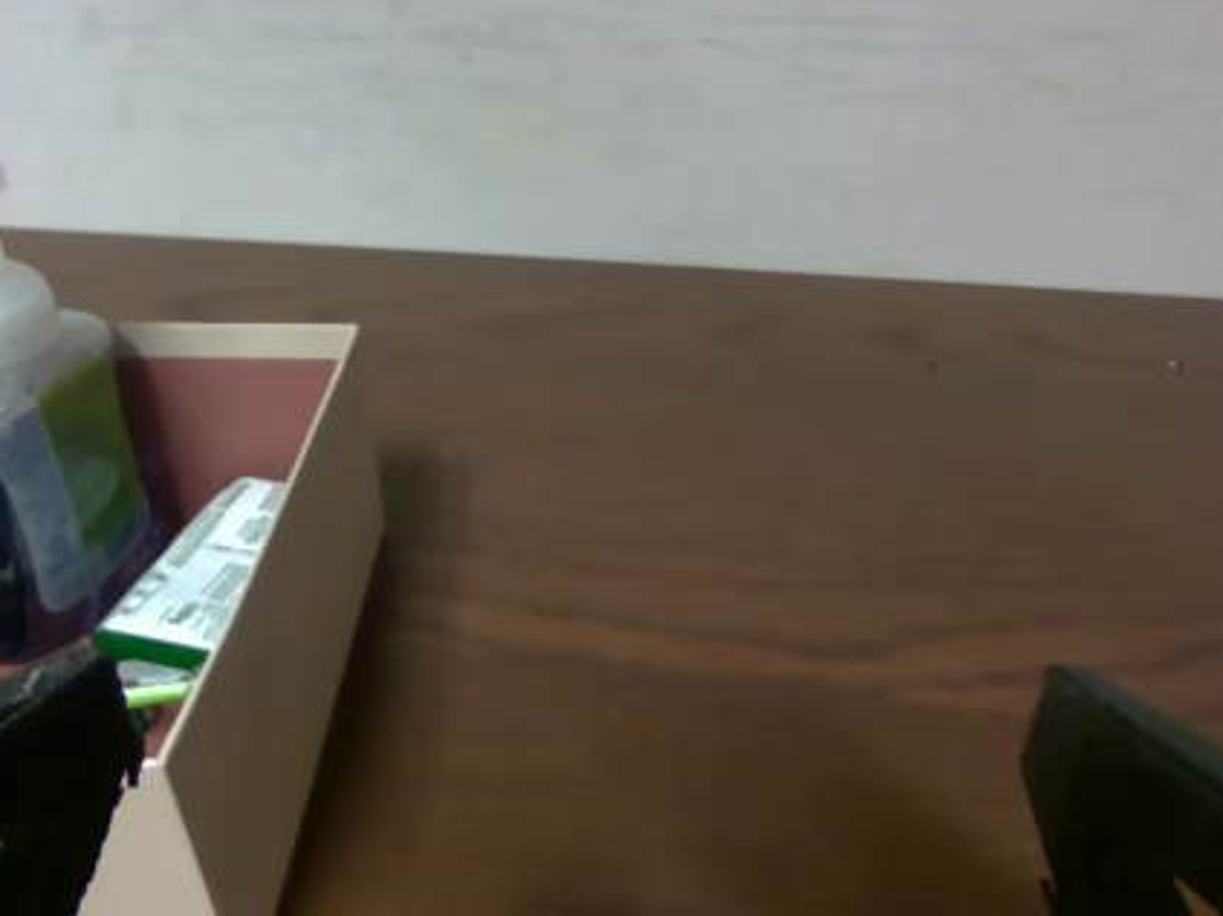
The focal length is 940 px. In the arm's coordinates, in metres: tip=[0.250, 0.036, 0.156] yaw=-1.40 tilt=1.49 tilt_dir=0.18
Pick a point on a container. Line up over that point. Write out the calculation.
Container: at (273, 715)
Where the gripper would land: below the picture
Offset right in the picture ≈ -0.081 m
Offset up in the picture ≈ 0.103 m
Picture right, in the arm's axes = (cos(yaw), sin(yaw)) = (cos(-1.40), sin(-1.40)) = (0.170, -0.985)
Picture up, in the arm's axes = (-sin(yaw), cos(yaw)) = (0.985, 0.170)
Move = offset right × picture right + offset up × picture up = -0.081 × (0.170, -0.985) + 0.103 × (0.985, 0.170) = (0.088, 0.097) m
New position = tip + move = (0.250, 0.036) + (0.088, 0.097) = (0.338, 0.133) m
Length of the move = √(0.088² + 0.097²) = 0.131 m
Already lined up (within 0.02 m)? 0.131 ≥ 0.02, so no
